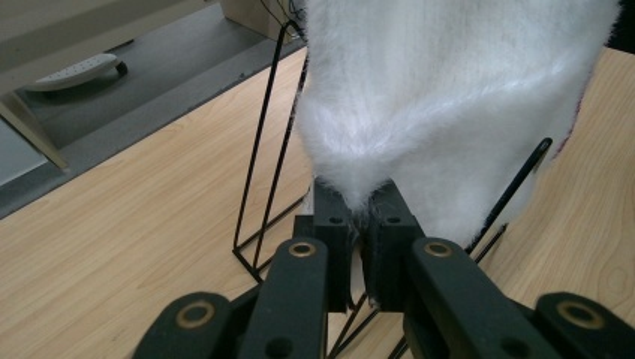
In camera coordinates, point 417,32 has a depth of 0.094 meters.
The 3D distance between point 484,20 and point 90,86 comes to 1.917 meters.
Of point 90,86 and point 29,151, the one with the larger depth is point 90,86.
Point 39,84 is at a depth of 1.421 meters.
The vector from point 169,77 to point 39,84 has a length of 0.536 meters.
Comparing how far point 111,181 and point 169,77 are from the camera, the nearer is point 111,181.
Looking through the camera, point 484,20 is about 0.099 meters away.
